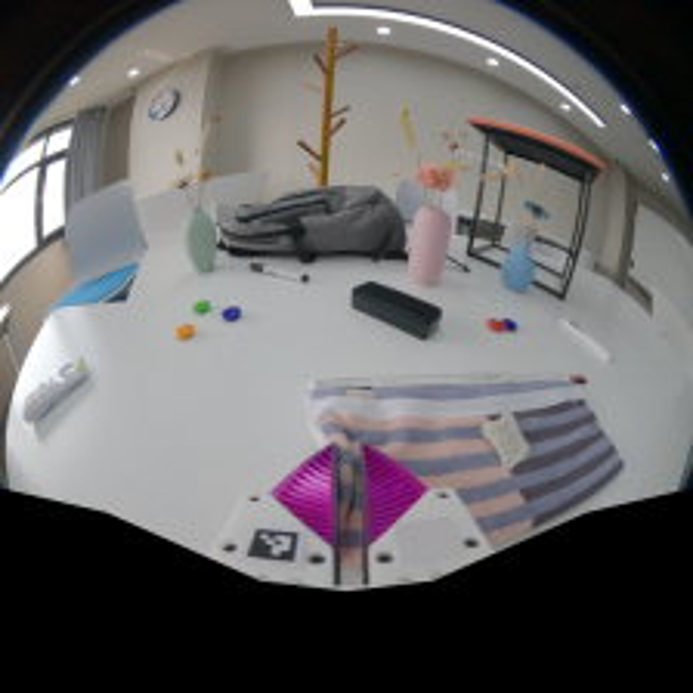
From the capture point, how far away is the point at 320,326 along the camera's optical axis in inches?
14.49

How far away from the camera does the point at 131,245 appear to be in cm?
76.7

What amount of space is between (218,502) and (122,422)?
148 millimetres

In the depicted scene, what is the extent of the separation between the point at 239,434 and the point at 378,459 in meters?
0.138

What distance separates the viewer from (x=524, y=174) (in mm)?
2003

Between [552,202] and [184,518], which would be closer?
[184,518]

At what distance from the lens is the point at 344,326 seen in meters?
0.372

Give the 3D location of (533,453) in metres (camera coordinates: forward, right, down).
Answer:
(0.187, 0.170, 0.098)

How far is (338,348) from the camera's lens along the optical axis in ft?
1.080

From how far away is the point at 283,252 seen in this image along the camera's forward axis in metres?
0.586

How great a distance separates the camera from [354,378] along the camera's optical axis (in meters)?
0.271

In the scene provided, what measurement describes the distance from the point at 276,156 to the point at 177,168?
3.189 ft

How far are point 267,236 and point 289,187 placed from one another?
2160mm

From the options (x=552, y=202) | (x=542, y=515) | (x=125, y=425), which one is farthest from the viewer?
(x=552, y=202)

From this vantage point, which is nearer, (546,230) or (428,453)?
(428,453)

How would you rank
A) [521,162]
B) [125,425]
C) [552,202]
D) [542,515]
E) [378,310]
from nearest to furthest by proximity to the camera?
[542,515]
[125,425]
[378,310]
[521,162]
[552,202]

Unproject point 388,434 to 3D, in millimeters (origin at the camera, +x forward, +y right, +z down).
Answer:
(213, 34, 73)

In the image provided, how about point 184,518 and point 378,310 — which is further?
point 378,310

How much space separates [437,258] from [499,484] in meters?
0.422

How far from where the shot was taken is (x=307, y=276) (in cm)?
49.4

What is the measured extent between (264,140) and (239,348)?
8.563ft

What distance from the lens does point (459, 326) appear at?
394 mm

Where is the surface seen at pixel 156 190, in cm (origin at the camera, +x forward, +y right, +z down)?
(176.8, -185.1, -150.6)
